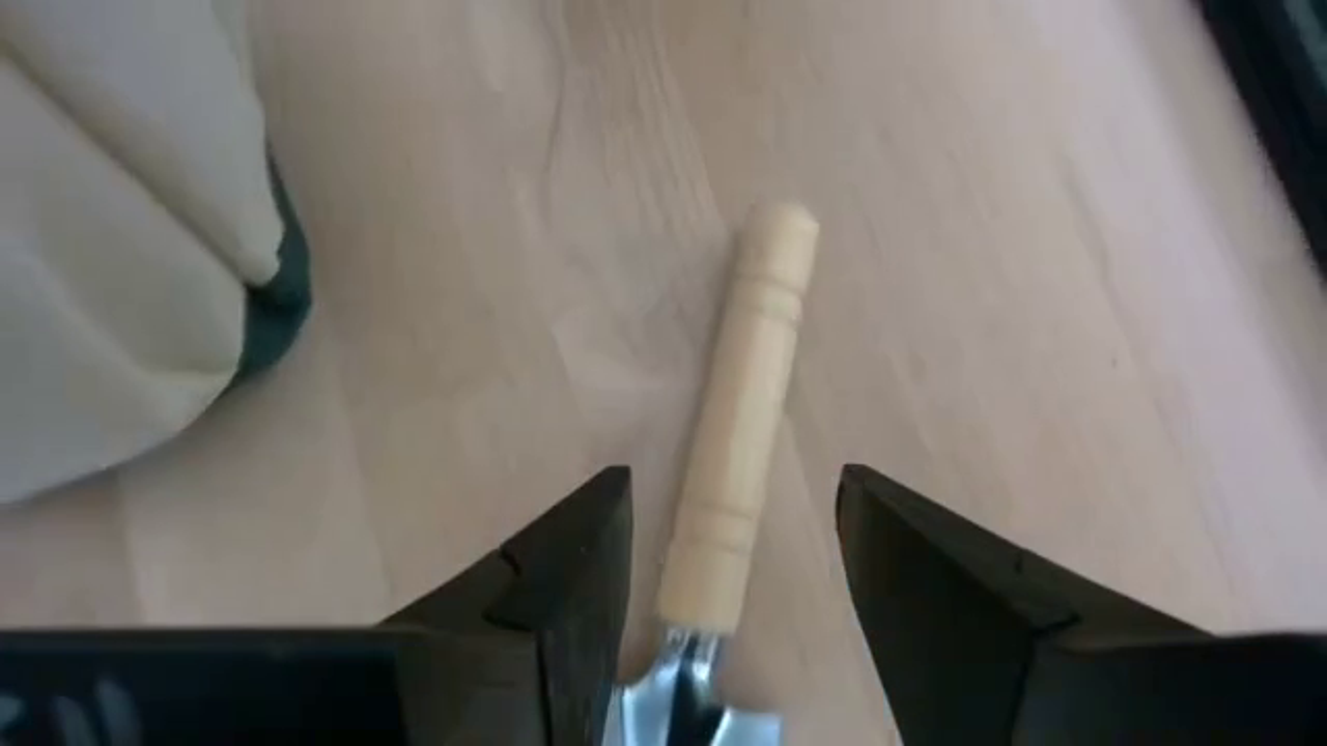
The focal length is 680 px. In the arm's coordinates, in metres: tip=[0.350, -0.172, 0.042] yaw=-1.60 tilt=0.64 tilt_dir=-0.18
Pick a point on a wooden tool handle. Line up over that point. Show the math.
Wooden tool handle: at (701, 591)
Spot straight below the gripper: (690, 512)
Error right in the picture ~ 0.002 m
Error up in the picture ~ -0.017 m
Picture right, in the arm's axes = (cos(yaw), sin(yaw)) = (cos(-1.60), sin(-1.60)) = (-0.029, -1.000)
Picture up, in the arm's axes = (-sin(yaw), cos(yaw)) = (1.000, -0.029)
Move = error right * picture right + error up * picture up = 0.002 * (-0.029, -1.000) + (-0.017) * (1.000, -0.029) = (-0.017, -0.002) m
Target = tip + move = (0.350, -0.172) + (-0.017, -0.002) = (0.333, -0.174) m
Length of the move = sqrt((-0.017)**2 + (-0.002)**2) = 0.017 m
Lined up already (within 0.02 m)? 0.017 < 0.02, so yes
